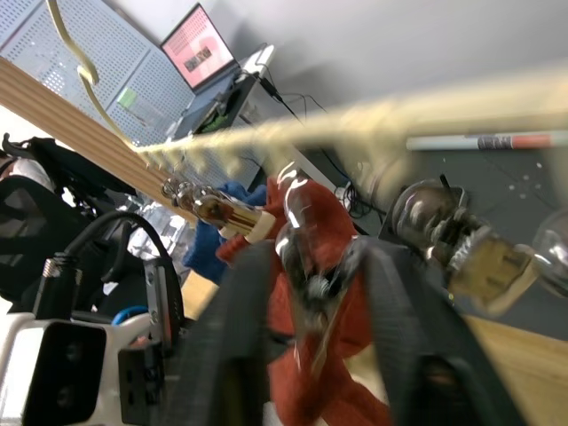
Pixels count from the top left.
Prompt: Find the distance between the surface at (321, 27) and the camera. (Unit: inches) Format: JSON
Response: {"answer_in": 43.2}

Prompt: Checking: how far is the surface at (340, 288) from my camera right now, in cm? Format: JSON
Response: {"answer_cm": 9.7}

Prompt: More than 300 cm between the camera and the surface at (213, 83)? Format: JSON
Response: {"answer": false}

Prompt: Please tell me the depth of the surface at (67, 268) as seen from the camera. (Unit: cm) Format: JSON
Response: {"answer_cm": 17.2}

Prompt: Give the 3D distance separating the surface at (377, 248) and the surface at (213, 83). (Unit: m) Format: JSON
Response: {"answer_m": 1.420}

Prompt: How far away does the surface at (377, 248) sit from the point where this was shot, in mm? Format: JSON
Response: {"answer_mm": 90}

